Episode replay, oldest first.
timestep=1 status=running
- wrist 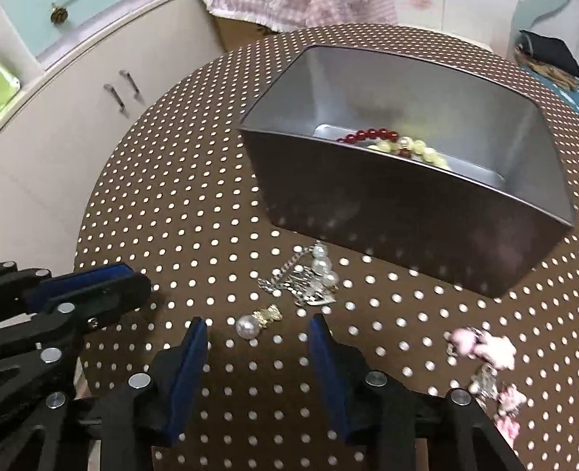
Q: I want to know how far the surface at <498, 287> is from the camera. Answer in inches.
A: 4.5
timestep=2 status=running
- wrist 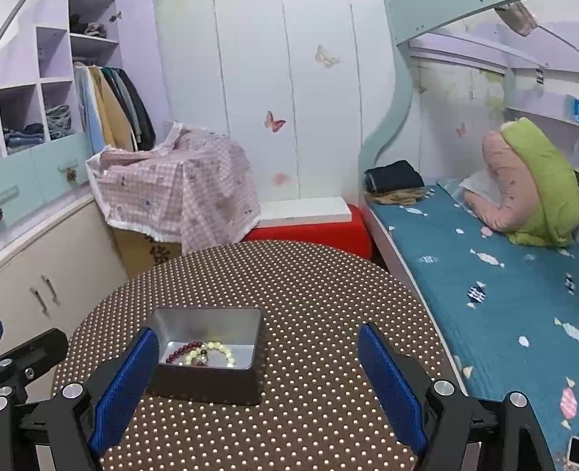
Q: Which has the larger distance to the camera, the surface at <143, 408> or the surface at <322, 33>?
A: surface at <322, 33>
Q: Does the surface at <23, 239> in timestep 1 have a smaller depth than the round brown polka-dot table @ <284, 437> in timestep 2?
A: No.
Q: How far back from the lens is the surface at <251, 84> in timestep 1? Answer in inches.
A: 10.3
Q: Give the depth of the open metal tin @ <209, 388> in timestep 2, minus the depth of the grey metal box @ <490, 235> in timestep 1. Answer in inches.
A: 6.7
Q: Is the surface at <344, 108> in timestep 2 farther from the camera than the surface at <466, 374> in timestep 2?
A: Yes.
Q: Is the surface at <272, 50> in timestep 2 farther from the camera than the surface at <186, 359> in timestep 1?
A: Yes.
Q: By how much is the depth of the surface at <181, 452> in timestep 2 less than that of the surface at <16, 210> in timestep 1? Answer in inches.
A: 8.9
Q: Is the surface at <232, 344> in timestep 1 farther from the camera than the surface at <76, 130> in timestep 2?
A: No.
